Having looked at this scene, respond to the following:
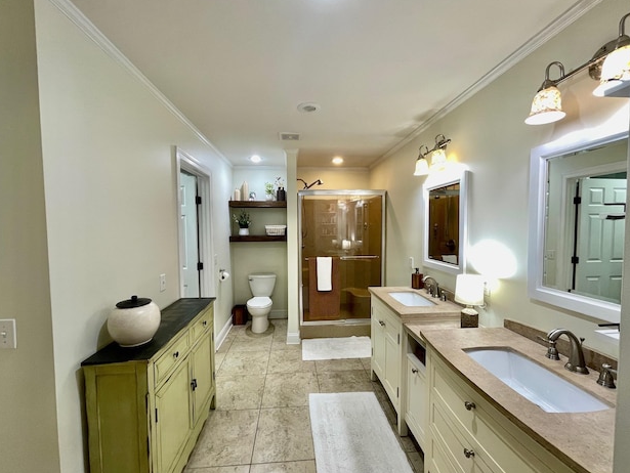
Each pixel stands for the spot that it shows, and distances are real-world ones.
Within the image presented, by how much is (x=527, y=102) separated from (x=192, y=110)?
2355 millimetres

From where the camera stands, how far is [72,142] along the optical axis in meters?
1.19

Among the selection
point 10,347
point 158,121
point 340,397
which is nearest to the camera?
point 10,347

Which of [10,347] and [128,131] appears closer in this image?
[10,347]

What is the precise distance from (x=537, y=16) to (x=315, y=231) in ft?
9.55

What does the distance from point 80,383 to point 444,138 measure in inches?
111

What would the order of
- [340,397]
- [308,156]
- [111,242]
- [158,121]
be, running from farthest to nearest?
[308,156] → [340,397] → [158,121] → [111,242]

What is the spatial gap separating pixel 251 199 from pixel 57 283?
3.31 meters

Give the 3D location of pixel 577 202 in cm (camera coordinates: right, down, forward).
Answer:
(123, -16, 128)

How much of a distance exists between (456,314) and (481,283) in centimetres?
32

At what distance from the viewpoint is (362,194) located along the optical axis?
12.5 ft

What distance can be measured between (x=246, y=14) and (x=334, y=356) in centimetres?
313

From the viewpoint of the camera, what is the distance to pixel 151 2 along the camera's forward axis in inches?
46.6

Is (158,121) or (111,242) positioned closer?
(111,242)

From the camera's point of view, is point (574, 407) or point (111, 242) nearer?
point (574, 407)

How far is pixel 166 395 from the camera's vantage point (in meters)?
1.43

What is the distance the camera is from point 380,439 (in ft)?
6.28

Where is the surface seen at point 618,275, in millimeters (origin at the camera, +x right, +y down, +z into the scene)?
(1234, 161, 1115)

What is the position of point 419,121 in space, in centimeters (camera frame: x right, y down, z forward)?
(98, -108, 257)

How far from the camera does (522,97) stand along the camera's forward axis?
5.05 ft

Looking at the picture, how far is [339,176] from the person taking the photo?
4604 millimetres

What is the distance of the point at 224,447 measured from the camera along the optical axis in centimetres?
185

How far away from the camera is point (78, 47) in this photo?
1.24 meters
